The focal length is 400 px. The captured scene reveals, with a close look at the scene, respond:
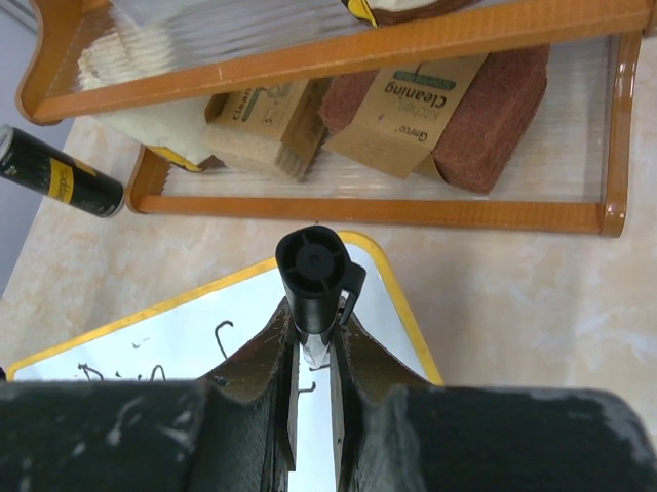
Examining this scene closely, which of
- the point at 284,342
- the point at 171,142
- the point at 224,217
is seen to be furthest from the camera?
the point at 224,217

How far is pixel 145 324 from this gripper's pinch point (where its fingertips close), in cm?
14.4

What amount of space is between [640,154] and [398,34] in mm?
204

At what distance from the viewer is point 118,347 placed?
255 millimetres

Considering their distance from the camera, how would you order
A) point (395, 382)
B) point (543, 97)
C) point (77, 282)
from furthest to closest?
point (77, 282) > point (543, 97) > point (395, 382)

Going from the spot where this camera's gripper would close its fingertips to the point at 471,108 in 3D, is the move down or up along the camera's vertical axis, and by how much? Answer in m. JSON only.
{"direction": "up", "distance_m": 0.115}

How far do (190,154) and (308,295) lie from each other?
381 millimetres

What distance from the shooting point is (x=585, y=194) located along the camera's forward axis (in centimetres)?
28.9

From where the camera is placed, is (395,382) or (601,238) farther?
(601,238)

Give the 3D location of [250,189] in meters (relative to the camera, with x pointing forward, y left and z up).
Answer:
(0.421, 0.081, 0.063)

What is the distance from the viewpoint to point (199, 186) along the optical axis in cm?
46.5

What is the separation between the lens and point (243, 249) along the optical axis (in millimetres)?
422

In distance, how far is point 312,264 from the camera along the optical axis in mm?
86

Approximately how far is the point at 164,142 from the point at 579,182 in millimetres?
371

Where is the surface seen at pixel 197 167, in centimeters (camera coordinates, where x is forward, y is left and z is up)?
(44.6, 14.5, 9.1)

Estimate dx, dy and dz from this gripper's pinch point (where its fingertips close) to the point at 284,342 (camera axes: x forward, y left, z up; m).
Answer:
(-0.046, 0.007, -0.004)

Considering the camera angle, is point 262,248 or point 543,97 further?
point 262,248

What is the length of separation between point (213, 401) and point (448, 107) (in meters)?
0.276

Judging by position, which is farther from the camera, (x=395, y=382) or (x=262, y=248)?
(x=262, y=248)

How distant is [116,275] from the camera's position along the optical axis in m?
0.505

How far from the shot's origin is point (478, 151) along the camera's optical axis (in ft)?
0.842

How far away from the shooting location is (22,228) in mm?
666

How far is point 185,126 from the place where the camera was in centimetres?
38.9

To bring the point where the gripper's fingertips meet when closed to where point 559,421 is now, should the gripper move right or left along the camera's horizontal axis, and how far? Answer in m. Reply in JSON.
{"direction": "right", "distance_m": 0.023}

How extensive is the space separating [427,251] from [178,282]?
28.0 cm

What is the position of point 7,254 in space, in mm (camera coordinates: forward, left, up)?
(654, 527, -9)
